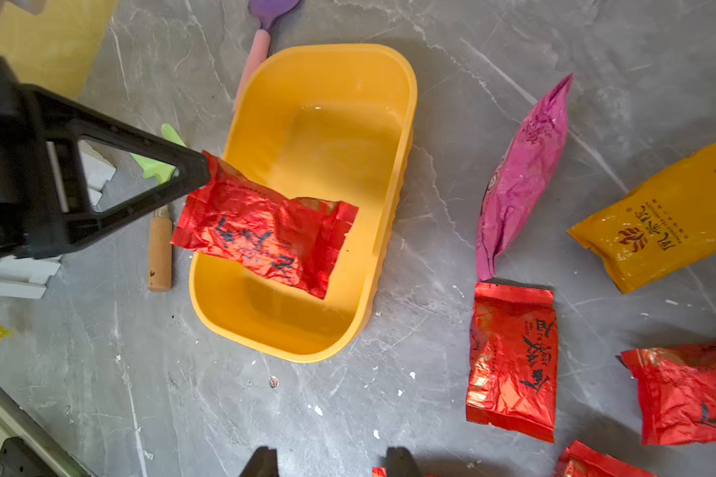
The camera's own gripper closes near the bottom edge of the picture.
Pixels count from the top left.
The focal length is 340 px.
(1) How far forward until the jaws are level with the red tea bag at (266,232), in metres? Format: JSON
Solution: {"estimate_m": 0.111}
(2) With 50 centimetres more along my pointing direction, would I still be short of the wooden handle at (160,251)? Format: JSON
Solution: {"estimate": false}
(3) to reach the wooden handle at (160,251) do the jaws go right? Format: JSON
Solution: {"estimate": false}
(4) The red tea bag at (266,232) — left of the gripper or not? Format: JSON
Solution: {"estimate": true}
